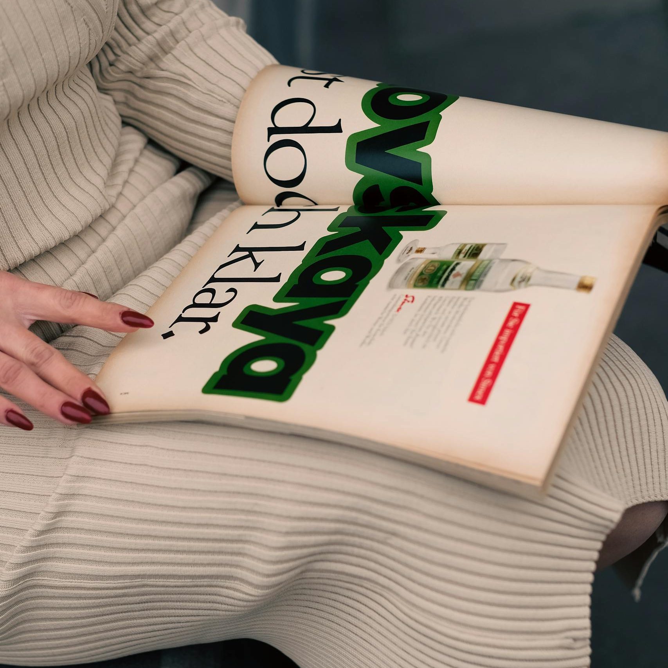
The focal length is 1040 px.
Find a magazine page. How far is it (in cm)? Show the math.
Position in the image: (390, 329)
Opposite edges: (109, 357), (618, 305)
Apparent size = √((618 − 109)² + (357 − 305)²) = 512 px
Physical size ≈ 26.2 cm
Distance = focal length × physical size ÷ apparent size = 1040 × 26.2 ÷ 512 = 53.2 cm
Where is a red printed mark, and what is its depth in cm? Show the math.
Position in the image: (497, 353)
Opposite edges: (475, 403), (522, 304)
Apparent size = √((522 − 475)² + (403 − 304)²) = 110 px
Physical size ≈ 5.2 cm
Distance = focal length × physical size ÷ apparent size = 1040 × 5.2 ÷ 110 = 49.2 cm
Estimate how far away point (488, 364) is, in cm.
49.3
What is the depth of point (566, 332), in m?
0.495
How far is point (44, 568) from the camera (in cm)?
55.5
